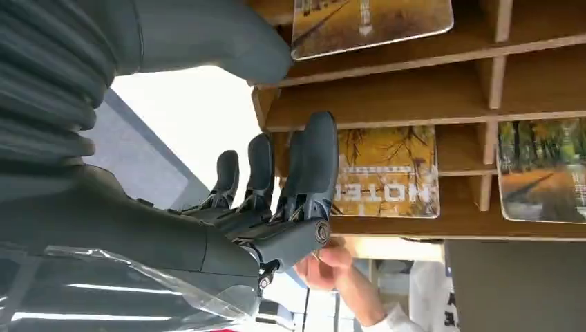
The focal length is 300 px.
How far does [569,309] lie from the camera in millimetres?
230

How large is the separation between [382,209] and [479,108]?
2.23 inches

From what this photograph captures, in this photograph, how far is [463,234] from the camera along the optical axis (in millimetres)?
138

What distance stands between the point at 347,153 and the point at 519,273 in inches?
9.49

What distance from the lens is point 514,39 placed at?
0.102 metres

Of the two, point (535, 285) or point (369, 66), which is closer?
point (369, 66)

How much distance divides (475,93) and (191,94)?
0.815ft

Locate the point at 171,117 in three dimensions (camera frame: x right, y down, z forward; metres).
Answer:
(-0.134, -0.056, 0.326)

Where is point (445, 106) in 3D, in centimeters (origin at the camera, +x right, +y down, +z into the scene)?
(6.3, -2.6, 12.4)

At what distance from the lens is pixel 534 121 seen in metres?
0.126

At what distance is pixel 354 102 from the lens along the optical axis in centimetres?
14.1

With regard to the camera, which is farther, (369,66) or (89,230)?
(369,66)

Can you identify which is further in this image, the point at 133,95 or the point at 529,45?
the point at 133,95

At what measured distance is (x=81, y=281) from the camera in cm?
6.5

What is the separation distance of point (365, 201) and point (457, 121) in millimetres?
50

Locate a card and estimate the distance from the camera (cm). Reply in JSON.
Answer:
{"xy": [387, 172], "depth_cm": 13.8}

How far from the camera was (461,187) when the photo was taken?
15.2cm

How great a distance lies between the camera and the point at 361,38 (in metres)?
0.102
